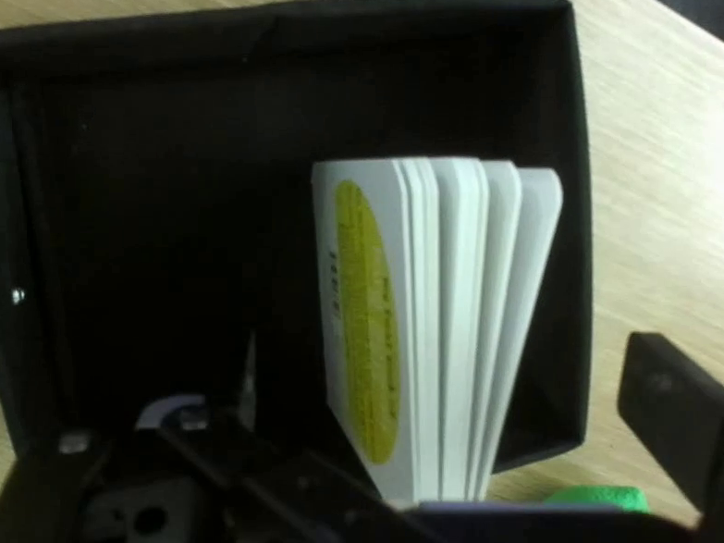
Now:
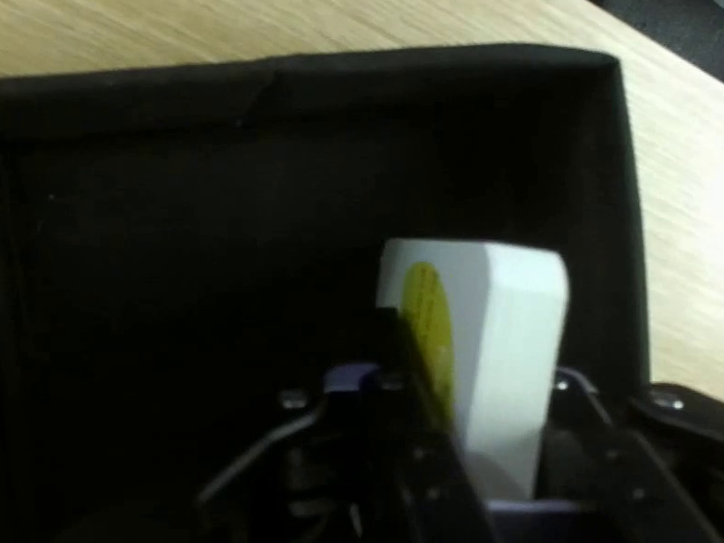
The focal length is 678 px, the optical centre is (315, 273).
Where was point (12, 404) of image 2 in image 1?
[54, 306]
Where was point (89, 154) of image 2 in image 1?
[113, 88]
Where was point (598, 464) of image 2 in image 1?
on the gripper
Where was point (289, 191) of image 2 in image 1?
[290, 120]
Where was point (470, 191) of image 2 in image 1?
[451, 121]
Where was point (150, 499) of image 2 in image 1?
on the gripper
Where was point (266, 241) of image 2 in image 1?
[270, 166]
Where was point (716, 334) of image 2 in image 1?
[671, 249]
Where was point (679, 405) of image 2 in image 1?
on the gripper
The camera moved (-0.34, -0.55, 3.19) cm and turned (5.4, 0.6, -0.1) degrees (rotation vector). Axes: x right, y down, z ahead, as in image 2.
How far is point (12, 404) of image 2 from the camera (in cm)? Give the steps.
Same point in image 1: (54, 306)
Lens distortion: small
With the camera's turn undone = (54, 306) rotated by (-5.4, -0.6, 0.1) degrees = (43, 370)
Parallax in y = 370 - 404 = -34 px
Pixels from centre = 370 - 273 = 97 px
Depth = (focal length * move down - pixels from centre * move ahead) / parallax = (678 * (-0.55) - 97 * 3.19) / (-34) = (-372.9 - 309.43) / (-34) = -682.33 / (-34) = 20.1 cm
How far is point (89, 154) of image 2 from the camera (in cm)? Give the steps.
Same point in image 1: (113, 88)
Lens distortion: small
With the camera's turn undone = (113, 88) rotated by (-5.4, -0.6, 0.1) degrees = (110, 154)
Parallax in x = 110 - 89 = 21 px
Pixels from centre = 110 - 315 = -205 px
Depth = (focal length * move right - pixels from centre * move ahead) / parallax = (678 * (-0.34) - (-205) * 3.19) / 21 = (-230.52 - (-653.95)) / 21 = 423.43 / 21 = 20.2 cm
